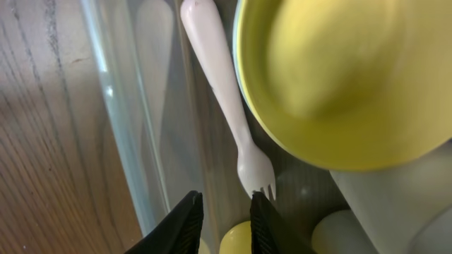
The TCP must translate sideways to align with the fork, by 15 mm left.
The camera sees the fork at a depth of 139 mm.
